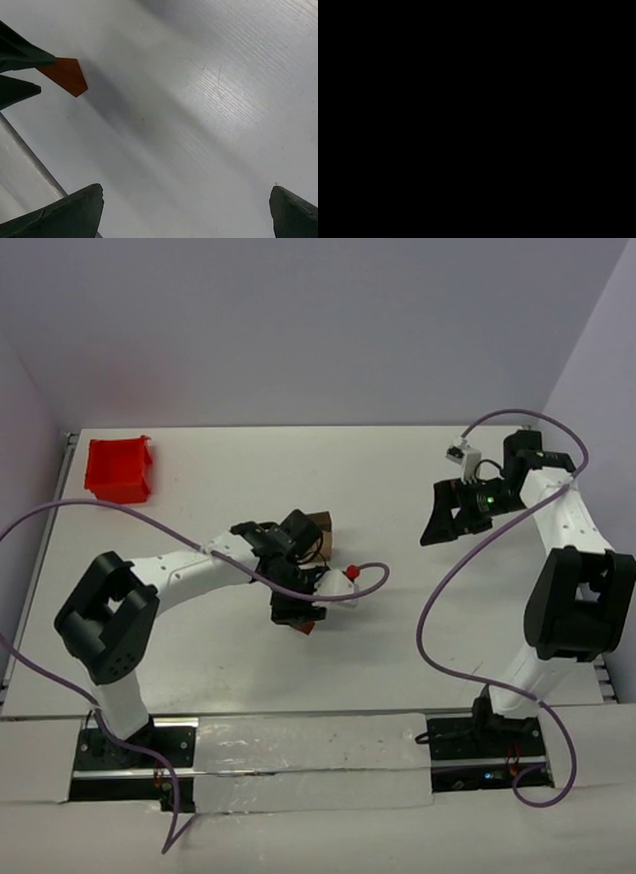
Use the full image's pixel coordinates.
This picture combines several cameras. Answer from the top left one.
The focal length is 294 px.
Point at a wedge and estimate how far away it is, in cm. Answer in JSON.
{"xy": [65, 76], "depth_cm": 36.0}
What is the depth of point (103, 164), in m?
0.389
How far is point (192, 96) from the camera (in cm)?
29.6
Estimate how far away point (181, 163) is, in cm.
32.1
